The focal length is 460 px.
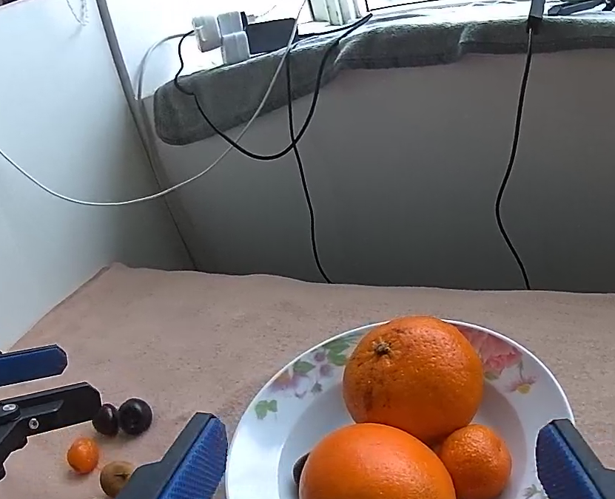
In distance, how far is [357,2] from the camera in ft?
3.657

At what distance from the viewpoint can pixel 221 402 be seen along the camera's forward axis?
307 mm

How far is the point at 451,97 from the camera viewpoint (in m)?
0.399

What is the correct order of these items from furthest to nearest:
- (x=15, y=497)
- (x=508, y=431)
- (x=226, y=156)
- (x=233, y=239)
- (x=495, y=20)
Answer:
(x=233, y=239), (x=226, y=156), (x=495, y=20), (x=15, y=497), (x=508, y=431)

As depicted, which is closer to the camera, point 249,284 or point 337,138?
point 249,284

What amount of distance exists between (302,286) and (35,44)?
1.540ft

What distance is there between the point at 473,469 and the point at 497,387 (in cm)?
6.5

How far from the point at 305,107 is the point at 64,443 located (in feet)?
1.316

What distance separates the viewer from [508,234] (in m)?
0.437

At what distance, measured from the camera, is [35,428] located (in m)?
0.168

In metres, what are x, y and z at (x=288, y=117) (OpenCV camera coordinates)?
(-0.023, -0.147, 0.496)

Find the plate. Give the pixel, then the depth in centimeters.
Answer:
(257,425), 24.6 centimeters

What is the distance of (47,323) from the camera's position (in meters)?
0.497

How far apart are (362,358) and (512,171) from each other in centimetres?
27.9

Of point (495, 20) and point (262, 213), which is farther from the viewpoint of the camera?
point (262, 213)

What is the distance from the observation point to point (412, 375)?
0.661 feet

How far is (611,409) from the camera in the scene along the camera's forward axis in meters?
0.203

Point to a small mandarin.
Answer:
(475, 462)

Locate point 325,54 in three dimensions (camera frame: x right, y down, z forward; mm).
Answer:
(12, -200, 436)
